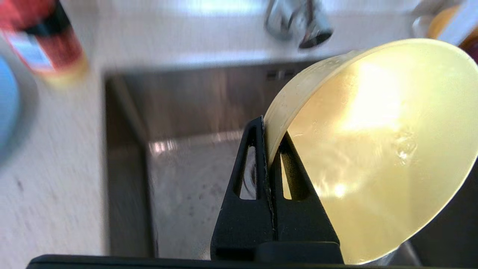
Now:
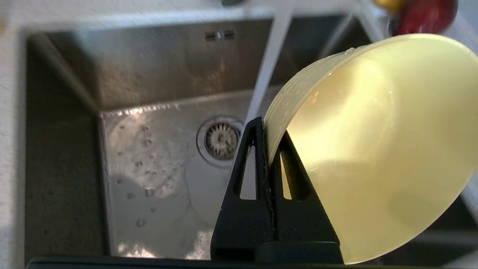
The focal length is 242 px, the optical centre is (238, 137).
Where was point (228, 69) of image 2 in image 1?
hidden
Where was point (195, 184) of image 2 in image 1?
hidden
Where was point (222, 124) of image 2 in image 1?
hidden
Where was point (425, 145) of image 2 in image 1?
out of view
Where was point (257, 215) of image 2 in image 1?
on the gripper
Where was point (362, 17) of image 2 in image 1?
hidden
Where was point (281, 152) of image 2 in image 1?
on the gripper
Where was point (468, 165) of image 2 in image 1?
out of view
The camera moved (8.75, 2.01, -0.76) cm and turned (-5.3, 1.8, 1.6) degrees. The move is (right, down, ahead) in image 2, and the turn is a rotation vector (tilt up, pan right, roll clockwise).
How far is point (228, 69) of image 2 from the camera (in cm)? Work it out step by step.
In image 1: hidden, so can't triangulate
Estimated depth ≈ 45.9 cm
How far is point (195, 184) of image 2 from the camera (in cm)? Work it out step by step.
In image 1: hidden, so can't triangulate
Estimated depth ≈ 44.8 cm
